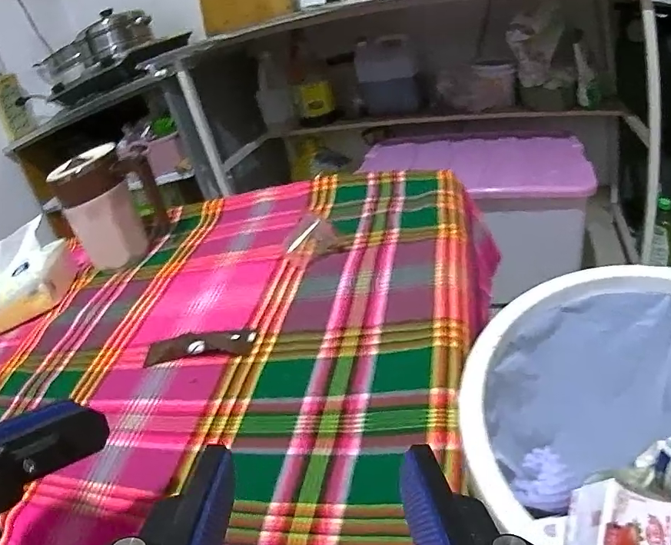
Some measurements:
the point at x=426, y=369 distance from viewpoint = 270 millimeters
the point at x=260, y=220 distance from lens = 516 millimeters
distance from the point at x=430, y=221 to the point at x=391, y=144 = 850 millimeters
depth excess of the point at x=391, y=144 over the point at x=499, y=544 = 1144 millimeters
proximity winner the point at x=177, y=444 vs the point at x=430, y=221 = The point at x=177, y=444
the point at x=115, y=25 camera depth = 1108 millimeters
